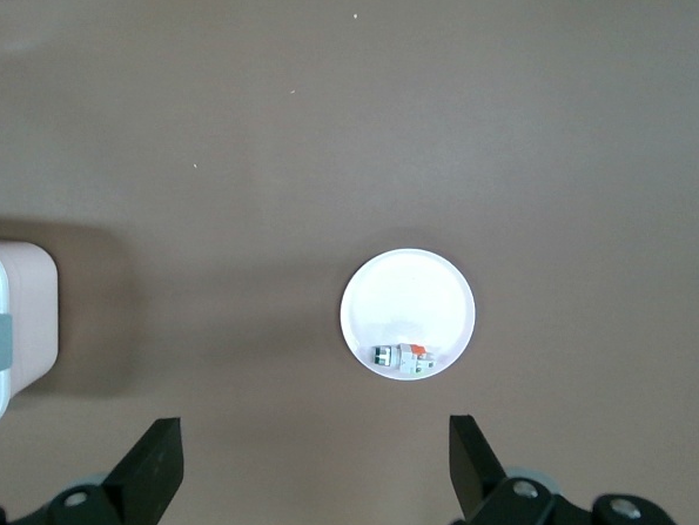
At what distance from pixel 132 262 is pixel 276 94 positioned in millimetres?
311

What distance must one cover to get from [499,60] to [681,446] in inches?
23.99

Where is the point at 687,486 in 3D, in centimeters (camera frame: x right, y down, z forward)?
(49.5, 32.8, 66.8)

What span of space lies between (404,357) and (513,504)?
521 mm

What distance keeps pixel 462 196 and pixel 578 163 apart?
163 mm

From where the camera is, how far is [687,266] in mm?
628

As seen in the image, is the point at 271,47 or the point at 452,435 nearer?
the point at 452,435

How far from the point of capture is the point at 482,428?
0.661 metres

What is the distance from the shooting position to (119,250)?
63.8cm

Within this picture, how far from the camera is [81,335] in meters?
0.653

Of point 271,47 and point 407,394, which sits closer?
point 271,47

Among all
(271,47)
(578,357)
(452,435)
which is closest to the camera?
(452,435)

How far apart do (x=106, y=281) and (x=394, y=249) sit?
412 mm

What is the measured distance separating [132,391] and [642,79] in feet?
2.730

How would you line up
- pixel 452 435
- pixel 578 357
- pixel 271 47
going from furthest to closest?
pixel 578 357, pixel 271 47, pixel 452 435

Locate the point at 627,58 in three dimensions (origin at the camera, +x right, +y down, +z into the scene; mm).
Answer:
(369, -271, 597)

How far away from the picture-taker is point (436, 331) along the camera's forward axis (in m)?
0.641

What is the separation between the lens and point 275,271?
639 mm

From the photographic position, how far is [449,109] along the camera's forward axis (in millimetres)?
608

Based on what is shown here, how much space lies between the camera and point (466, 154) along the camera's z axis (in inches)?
24.20

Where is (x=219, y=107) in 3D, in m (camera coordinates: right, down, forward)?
(-0.177, -0.211, 0.612)

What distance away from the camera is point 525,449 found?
66.4 cm
